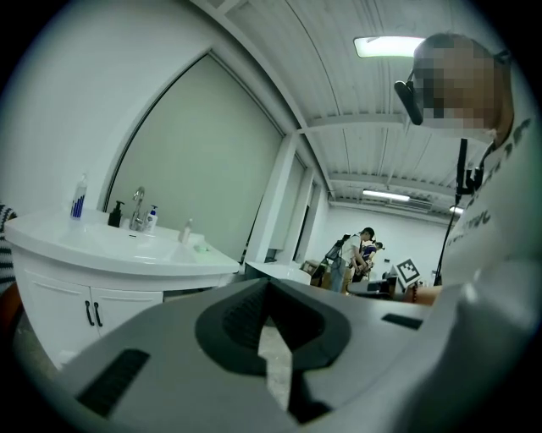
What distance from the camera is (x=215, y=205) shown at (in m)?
1.229

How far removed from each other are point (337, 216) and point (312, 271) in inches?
88.42

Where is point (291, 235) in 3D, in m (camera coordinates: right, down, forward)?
(0.423, 0.366, 2.444)

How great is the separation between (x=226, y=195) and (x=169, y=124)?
83.9cm

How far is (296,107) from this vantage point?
4.600 feet

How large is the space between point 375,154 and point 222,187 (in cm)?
270.5

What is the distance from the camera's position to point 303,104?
147.8 centimetres

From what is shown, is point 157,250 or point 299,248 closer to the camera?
point 157,250

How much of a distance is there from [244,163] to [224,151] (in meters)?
0.281

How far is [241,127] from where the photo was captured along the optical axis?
4.098 ft

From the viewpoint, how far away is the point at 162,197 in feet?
2.694

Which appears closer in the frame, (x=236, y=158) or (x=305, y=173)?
(x=236, y=158)

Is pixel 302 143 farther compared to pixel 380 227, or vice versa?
pixel 380 227

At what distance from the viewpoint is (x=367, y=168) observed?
2.335 m

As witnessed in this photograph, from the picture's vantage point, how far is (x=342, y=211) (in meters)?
3.948

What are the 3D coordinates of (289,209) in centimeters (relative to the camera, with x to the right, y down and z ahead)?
(36.0, -14.0, 236.8)

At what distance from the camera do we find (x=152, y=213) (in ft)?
2.010
